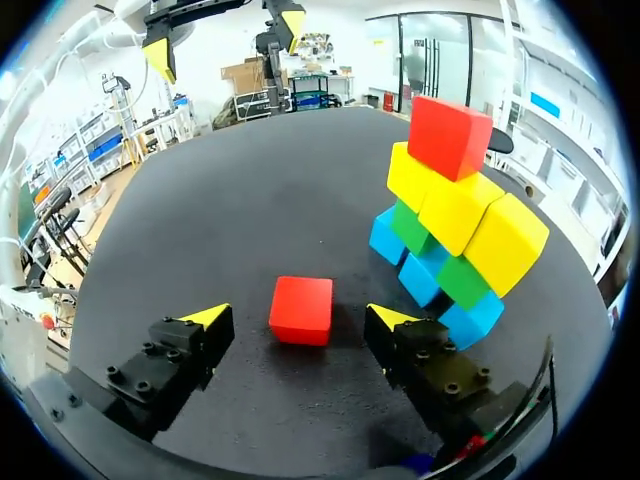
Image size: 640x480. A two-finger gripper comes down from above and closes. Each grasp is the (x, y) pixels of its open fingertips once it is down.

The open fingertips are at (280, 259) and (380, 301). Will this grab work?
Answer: No

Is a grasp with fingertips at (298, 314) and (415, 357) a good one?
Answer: No

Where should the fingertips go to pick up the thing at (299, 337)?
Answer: [[262, 316], [346, 318]]

